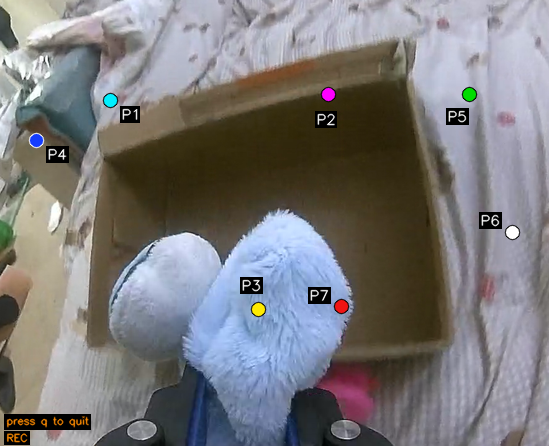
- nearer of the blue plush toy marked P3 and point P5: the blue plush toy marked P3
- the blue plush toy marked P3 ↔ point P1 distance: 70.7cm
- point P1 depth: 67.5cm
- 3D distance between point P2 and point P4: 89.4cm
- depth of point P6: 29.3cm
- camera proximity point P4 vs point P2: point P2
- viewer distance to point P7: 10.6cm
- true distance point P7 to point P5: 40.1cm
